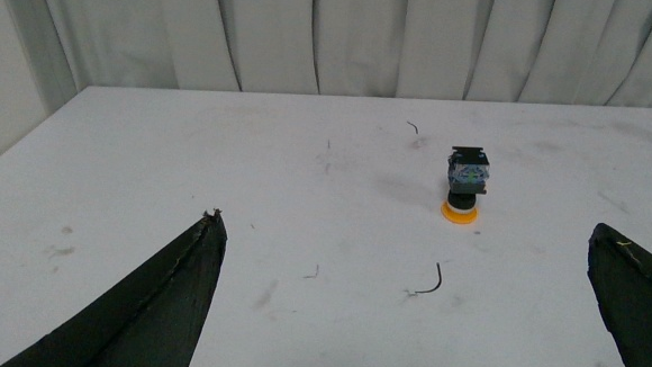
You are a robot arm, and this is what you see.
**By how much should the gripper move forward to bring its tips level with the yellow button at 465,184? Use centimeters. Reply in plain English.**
28.0 cm.

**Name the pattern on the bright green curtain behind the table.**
The curtain is plain grey, not bright green.

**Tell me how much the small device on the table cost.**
Can't tell from the photo.

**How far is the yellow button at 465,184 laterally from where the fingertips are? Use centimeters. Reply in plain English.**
Approximately 9.7 cm right.

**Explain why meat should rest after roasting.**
Resting lets the juices settle back through the meat, so less runs out when it is carved.

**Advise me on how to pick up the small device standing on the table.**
Grip it gently by the sides of its upper block and lift straight up so it doesn't tip over.

